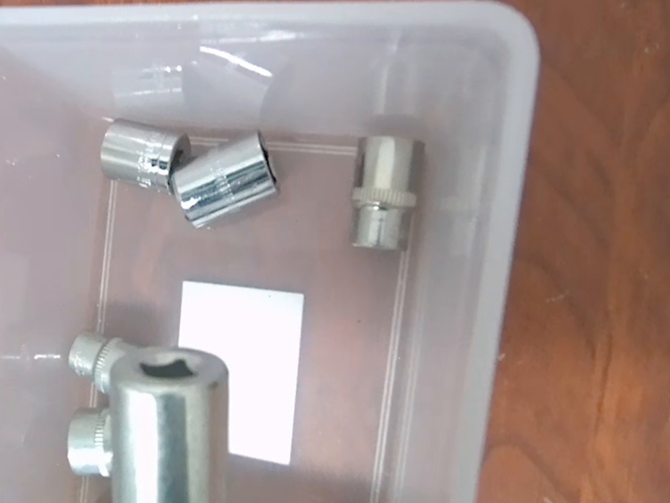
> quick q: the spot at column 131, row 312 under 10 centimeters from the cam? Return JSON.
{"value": false}
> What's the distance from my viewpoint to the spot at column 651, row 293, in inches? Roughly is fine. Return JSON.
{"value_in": 7}
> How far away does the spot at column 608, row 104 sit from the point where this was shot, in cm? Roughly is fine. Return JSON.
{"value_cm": 17}
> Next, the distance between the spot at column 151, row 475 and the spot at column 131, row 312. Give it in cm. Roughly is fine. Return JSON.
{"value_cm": 11}
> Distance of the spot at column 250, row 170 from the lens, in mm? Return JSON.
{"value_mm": 167}
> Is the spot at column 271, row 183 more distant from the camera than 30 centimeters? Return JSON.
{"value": false}
